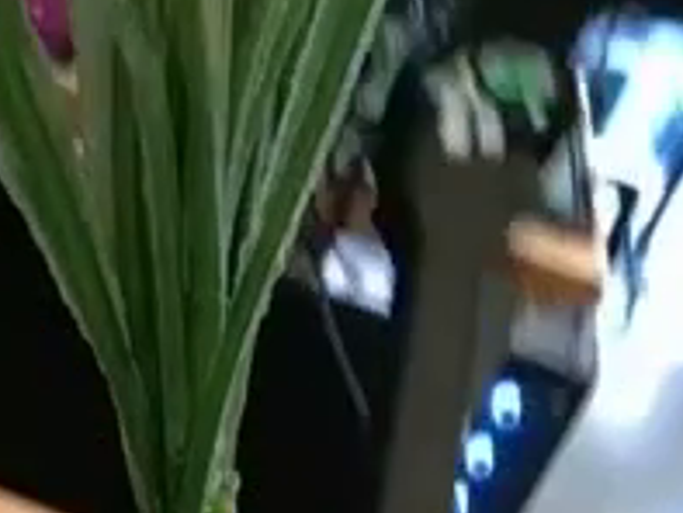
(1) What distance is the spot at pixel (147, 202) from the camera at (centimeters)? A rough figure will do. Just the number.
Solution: 9
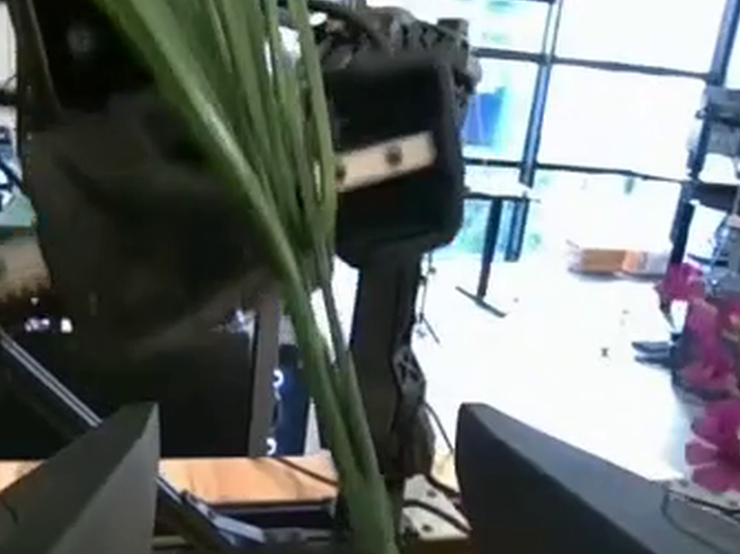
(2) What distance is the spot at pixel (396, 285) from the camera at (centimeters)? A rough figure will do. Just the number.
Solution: 54
